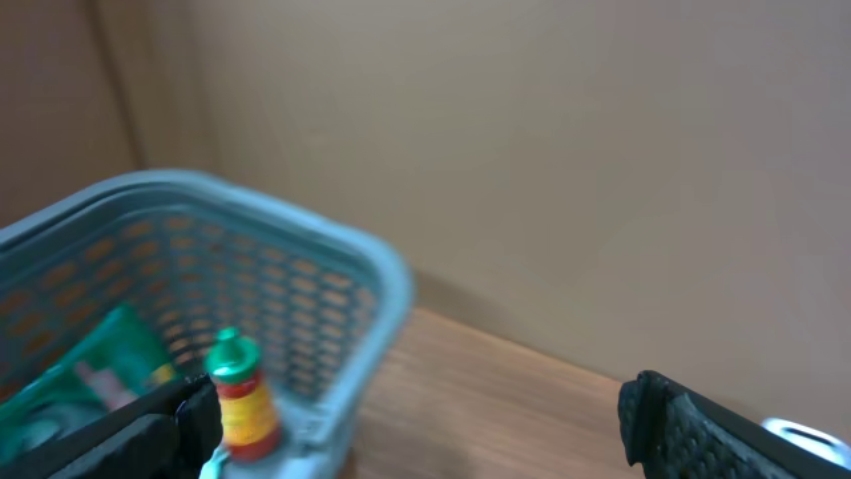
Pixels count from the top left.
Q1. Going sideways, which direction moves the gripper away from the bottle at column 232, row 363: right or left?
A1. right

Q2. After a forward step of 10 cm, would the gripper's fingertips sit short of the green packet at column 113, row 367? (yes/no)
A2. yes

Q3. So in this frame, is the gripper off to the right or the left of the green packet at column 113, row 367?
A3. right

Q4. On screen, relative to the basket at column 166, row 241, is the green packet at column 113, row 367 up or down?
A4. down

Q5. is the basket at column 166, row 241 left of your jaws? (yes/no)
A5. yes

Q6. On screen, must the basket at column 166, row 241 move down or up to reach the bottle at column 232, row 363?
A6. down

